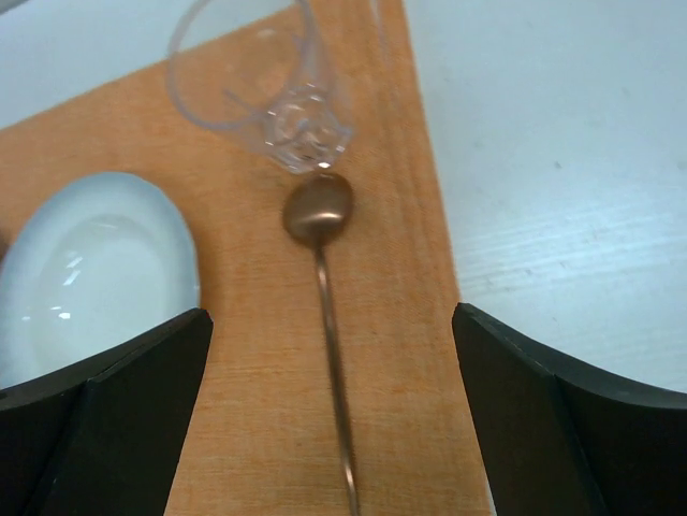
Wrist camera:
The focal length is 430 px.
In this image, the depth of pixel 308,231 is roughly 25.8 cm.
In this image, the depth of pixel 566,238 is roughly 23.1 cm.
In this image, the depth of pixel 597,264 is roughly 22.4 cm.
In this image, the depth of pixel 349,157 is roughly 27.1 cm.
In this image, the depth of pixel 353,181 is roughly 26.7 cm.
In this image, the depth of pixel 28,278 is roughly 31.0 cm.
